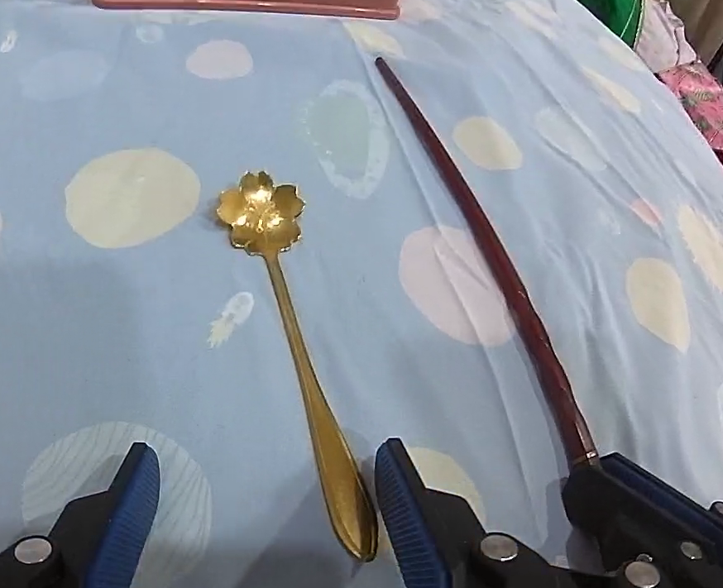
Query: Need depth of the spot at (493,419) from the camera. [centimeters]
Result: 14.8 cm
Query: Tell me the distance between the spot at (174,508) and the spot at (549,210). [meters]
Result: 0.185 m
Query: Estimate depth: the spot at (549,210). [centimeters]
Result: 21.1 cm
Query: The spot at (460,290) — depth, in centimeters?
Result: 17.1 cm
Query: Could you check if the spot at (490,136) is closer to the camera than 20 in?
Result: yes
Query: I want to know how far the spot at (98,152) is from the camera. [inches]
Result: 6.4 in
